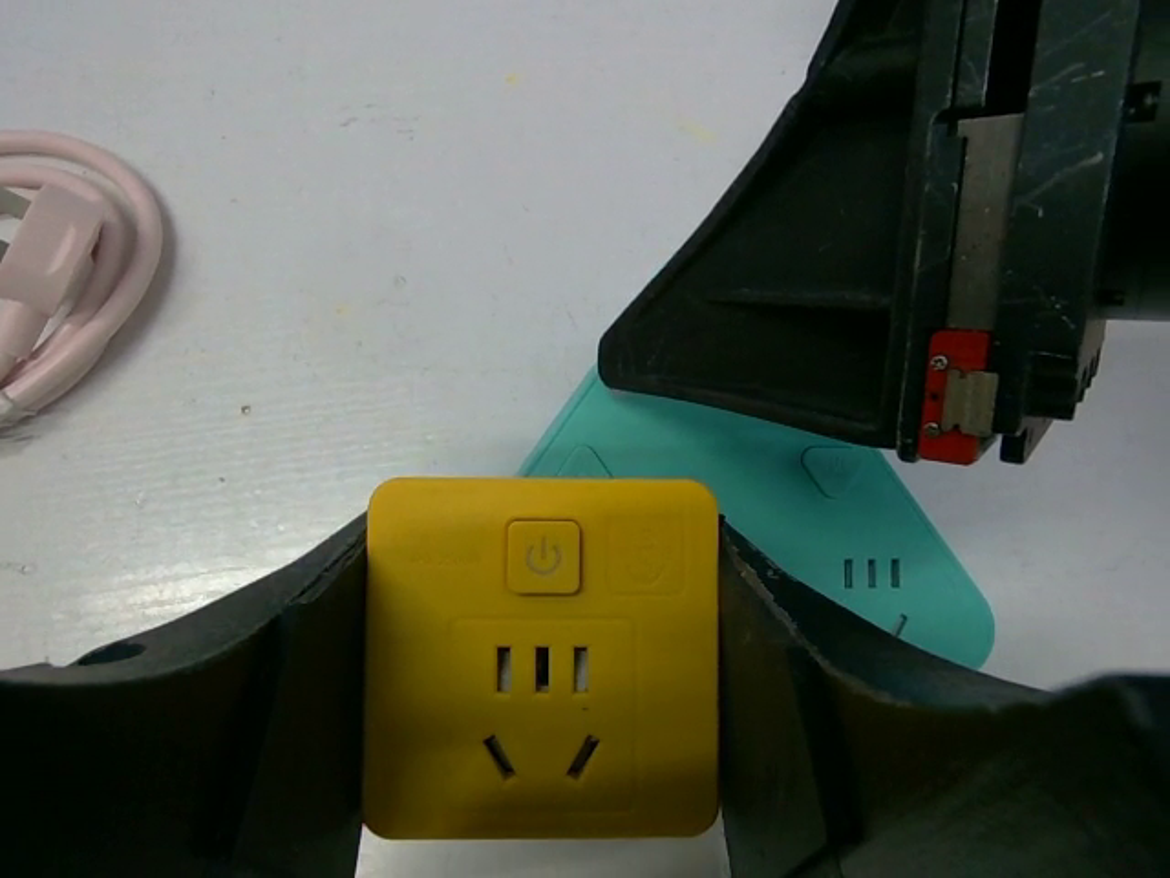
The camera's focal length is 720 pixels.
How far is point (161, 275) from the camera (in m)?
0.232
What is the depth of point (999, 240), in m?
0.098
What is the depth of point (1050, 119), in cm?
9.0
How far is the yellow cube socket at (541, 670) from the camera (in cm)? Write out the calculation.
Real span ≈ 5.6 cm
Opposite edges: (541, 480), (541, 836)
Span in the image = 836 − 480 = 356 px
Distance from the camera = focal length × real span / span in the image = 720 × 5.6 / 356 = 11.3 cm
